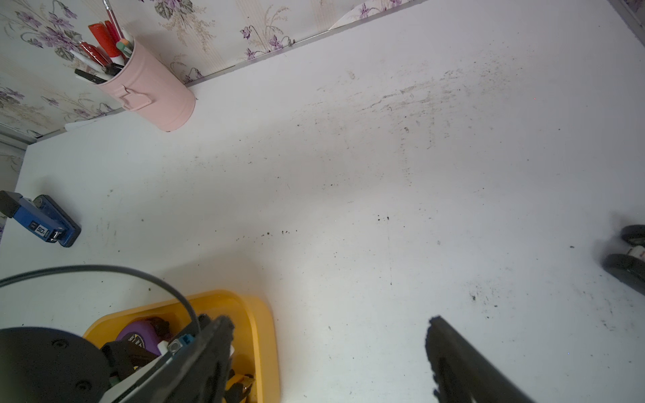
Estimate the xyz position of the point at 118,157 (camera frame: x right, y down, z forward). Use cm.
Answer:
(-41.0, -8.1, 44.9)

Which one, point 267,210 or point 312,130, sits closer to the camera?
point 267,210

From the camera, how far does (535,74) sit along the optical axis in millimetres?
306

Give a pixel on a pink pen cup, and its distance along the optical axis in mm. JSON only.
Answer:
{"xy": [154, 93], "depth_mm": 371}

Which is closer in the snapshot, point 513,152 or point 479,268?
point 479,268

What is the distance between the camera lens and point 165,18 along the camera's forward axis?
1.270 ft

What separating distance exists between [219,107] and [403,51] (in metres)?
0.34

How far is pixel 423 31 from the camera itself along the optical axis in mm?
368

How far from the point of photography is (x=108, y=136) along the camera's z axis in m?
0.47

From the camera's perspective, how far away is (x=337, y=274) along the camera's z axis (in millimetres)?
290

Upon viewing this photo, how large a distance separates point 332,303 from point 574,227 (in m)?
0.28

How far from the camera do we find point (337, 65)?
15.27 inches

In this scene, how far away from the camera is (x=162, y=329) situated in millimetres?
294

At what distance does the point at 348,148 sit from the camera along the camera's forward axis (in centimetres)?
33.8

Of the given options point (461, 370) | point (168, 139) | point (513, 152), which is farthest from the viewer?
point (168, 139)

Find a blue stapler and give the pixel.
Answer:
(41, 220)

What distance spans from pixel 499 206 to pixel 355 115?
0.22 metres

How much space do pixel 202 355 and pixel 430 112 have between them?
1.170 feet

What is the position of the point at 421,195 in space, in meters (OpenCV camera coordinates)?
(0.127, -0.006, 0.295)
